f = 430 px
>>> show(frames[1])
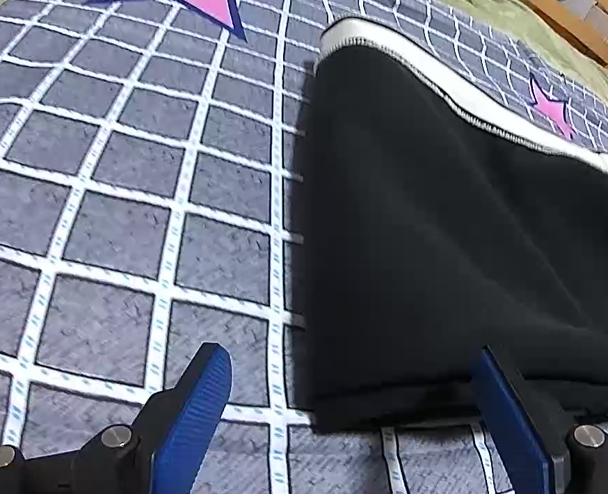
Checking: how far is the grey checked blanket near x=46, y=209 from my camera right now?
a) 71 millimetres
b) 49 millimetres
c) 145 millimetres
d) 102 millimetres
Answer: c
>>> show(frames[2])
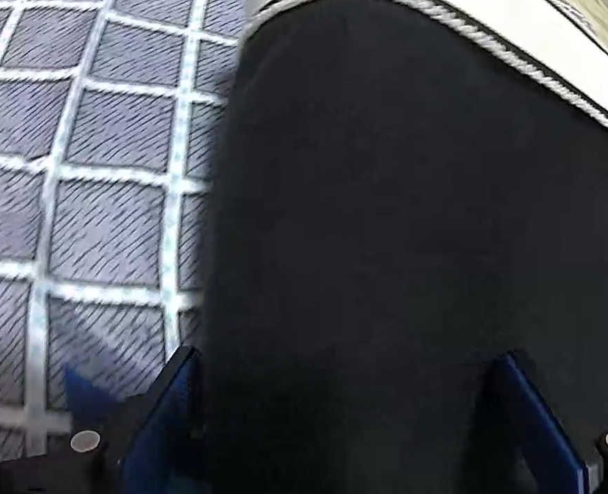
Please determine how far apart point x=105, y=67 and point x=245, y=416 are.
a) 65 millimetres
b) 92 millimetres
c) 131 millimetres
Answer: c
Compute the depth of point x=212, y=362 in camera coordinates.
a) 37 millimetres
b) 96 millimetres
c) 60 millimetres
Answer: b
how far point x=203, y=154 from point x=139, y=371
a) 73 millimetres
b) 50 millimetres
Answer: a
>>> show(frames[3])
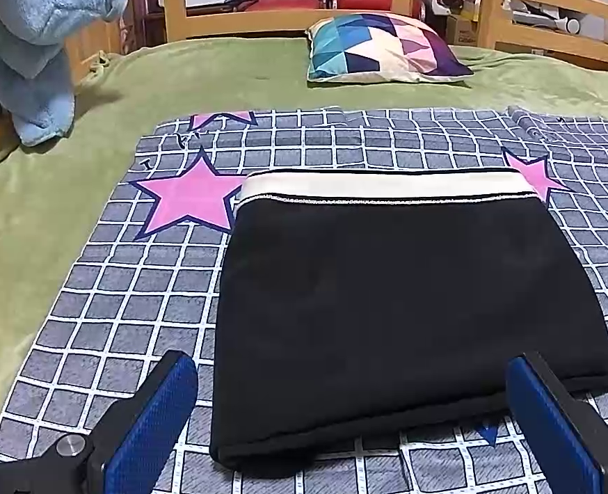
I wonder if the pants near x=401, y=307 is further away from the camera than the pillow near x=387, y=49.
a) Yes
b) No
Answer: b
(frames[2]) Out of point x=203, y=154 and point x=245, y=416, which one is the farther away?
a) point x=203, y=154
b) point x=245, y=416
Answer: a
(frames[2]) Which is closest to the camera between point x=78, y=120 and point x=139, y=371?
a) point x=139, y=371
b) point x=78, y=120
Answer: a
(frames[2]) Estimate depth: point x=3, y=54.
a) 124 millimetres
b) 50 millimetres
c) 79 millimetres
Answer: a
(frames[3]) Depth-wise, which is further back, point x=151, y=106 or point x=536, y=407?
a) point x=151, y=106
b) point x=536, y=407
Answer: a
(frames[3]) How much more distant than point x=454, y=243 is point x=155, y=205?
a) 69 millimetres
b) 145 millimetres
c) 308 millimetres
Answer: b
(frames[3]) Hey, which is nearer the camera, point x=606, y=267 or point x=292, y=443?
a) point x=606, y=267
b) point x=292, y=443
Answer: b
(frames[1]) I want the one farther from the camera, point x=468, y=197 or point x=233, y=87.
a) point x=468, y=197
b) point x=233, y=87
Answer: b
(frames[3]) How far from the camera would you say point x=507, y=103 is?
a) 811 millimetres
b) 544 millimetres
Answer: a
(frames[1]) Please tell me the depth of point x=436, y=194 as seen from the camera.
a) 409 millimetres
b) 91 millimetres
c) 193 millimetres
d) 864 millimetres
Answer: c
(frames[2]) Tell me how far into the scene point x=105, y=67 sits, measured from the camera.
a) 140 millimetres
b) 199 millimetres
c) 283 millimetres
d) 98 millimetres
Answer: a
